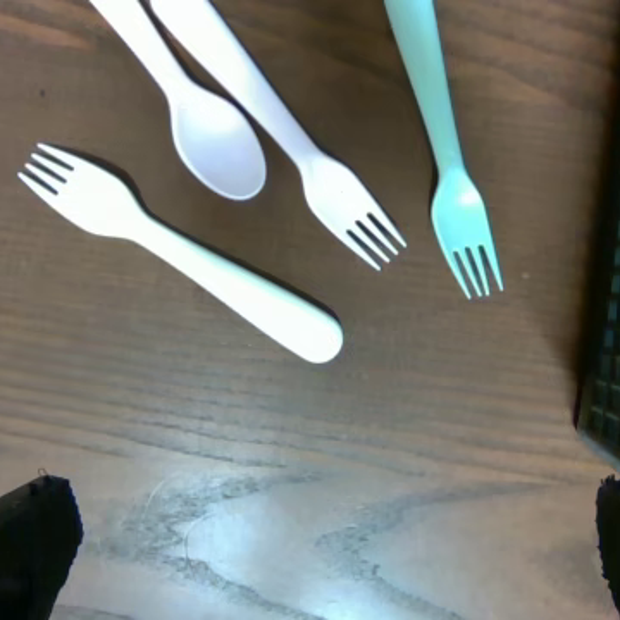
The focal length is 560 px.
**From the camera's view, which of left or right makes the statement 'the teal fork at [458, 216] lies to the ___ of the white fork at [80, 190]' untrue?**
Left.

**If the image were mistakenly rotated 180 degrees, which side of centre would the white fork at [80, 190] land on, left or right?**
Right.

